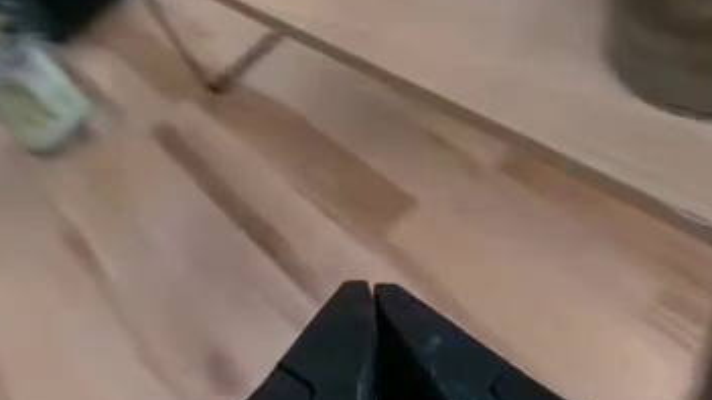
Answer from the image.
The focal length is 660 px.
The depth of point (x=175, y=267) is seventeen inches.
Between point (x=226, y=350) and point (x=573, y=98), the lens is nearest to point (x=573, y=98).
The distance of point (x=167, y=167) from point (x=633, y=70) is about fifteen inches.
As far as I can tell, point (x=76, y=277) is eighteen inches from the camera.
The nearer to the camera, of point (x=633, y=70) and point (x=189, y=43), is point (x=633, y=70).
The z-distance from the camera to point (x=167, y=167) is twenty inches.
Between point (x=76, y=277) and point (x=226, y=350), the distance is six inches.
